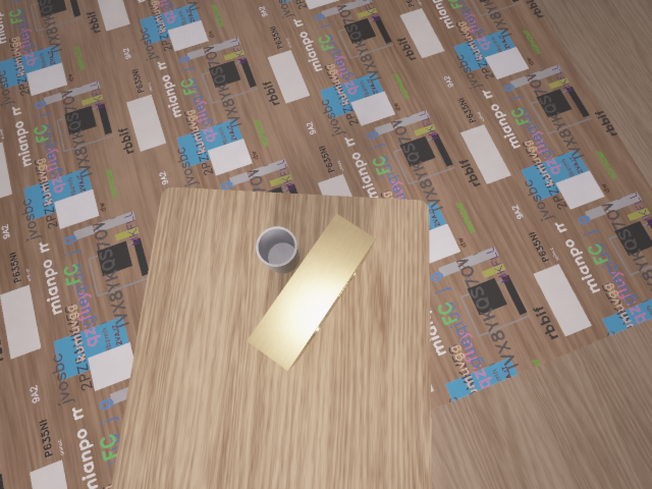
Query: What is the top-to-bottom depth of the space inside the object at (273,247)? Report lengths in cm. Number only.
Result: 6
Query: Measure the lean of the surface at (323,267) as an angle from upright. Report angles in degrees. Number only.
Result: 90
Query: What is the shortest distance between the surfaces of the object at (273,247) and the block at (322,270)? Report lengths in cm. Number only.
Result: 2
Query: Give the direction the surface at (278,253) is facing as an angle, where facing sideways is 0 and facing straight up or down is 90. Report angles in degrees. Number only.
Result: 90
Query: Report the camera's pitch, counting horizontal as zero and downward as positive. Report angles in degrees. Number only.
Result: 77
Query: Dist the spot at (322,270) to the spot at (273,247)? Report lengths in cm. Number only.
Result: 15
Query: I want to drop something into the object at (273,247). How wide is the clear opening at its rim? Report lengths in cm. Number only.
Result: 4
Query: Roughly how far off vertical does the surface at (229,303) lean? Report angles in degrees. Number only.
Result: 90
